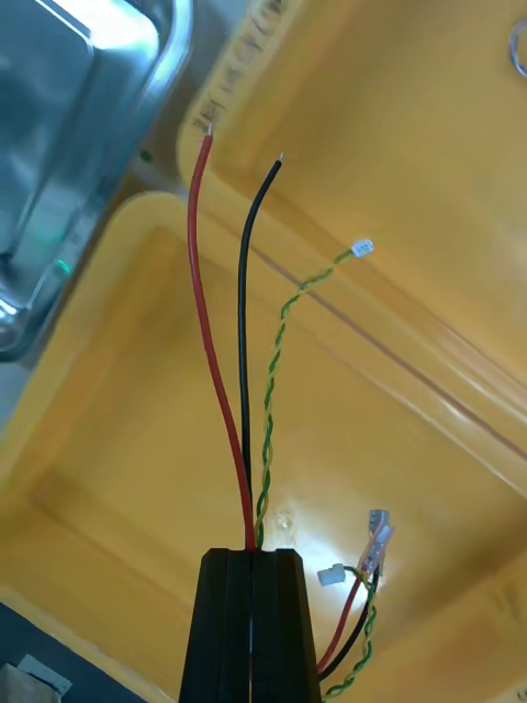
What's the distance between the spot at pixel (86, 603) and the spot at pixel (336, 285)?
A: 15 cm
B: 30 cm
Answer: B: 30 cm
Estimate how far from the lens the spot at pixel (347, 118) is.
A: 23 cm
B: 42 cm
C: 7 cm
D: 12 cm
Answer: A: 23 cm
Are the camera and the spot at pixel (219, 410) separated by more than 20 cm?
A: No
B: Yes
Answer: B: Yes
